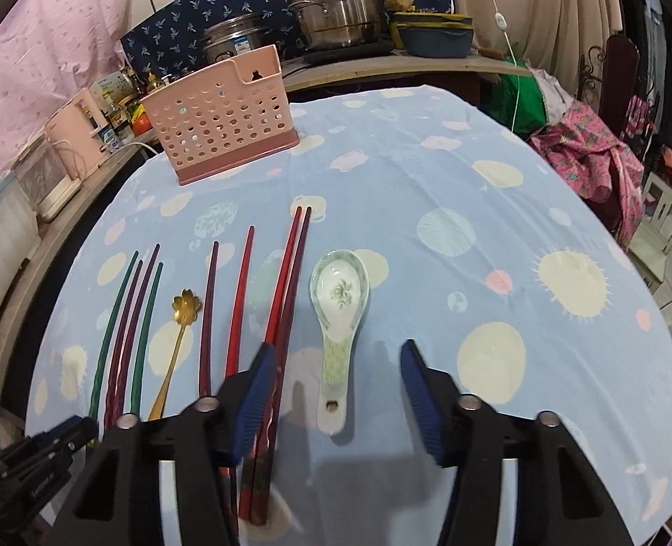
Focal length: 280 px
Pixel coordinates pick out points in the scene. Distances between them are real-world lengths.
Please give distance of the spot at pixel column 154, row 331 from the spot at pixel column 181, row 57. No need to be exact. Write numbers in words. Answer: One hundred thirty-five centimetres.
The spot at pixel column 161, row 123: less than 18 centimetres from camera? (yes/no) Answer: No.
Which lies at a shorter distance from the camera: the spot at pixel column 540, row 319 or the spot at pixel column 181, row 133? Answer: The spot at pixel column 540, row 319.
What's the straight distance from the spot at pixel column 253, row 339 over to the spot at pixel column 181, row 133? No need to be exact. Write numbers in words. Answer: Thirty centimetres.
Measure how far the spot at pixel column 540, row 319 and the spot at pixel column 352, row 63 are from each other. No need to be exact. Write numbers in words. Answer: Seventy-nine centimetres.
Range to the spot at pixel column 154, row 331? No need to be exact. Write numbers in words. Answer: Twenty centimetres.
